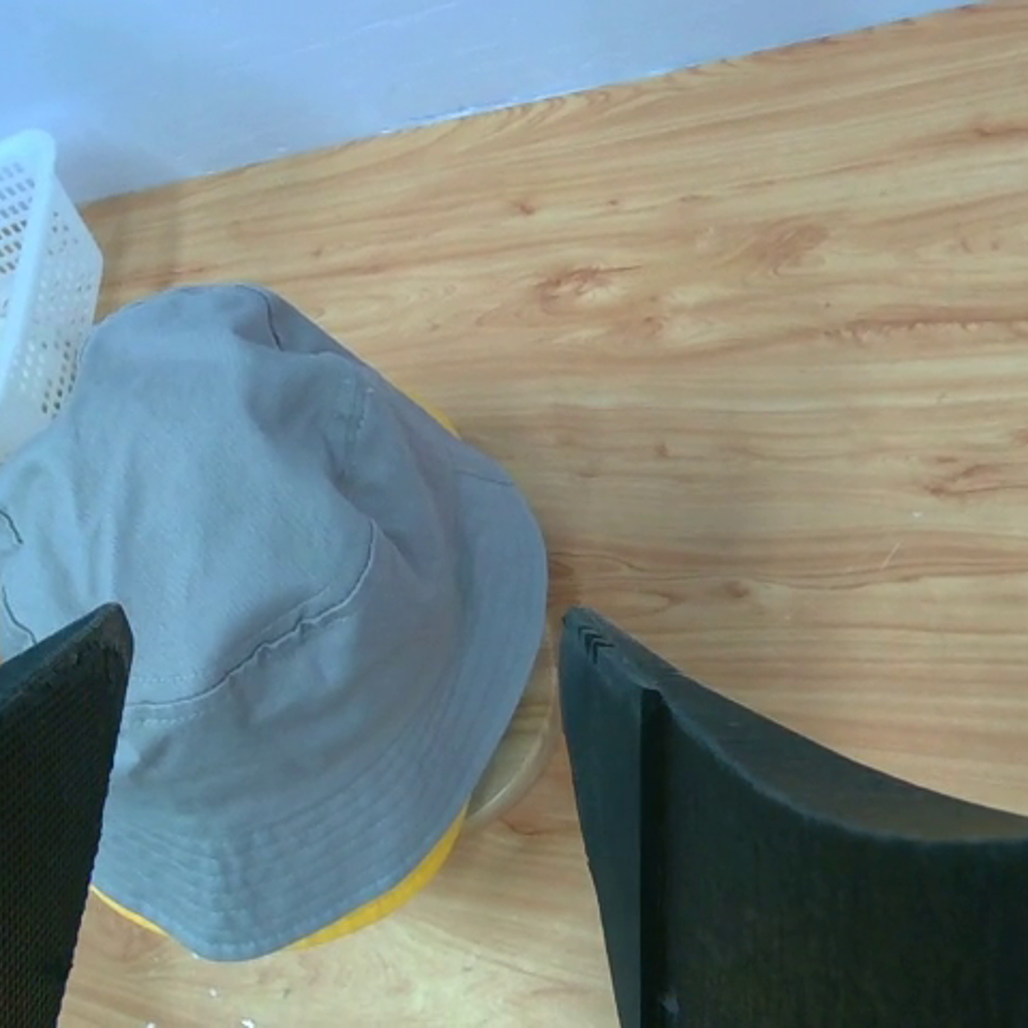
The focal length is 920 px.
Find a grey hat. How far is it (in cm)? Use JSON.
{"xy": [243, 493], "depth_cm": 25.7}
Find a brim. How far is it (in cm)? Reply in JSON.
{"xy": [337, 851], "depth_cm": 31.9}
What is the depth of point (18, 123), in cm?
71.5
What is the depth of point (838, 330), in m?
0.454
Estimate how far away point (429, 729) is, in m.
0.328
